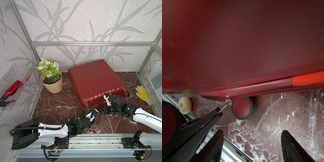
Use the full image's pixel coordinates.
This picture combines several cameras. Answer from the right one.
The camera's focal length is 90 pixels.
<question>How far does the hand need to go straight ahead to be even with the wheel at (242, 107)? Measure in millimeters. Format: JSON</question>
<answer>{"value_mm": 111}</answer>
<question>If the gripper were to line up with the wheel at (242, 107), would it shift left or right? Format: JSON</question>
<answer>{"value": "left"}</answer>
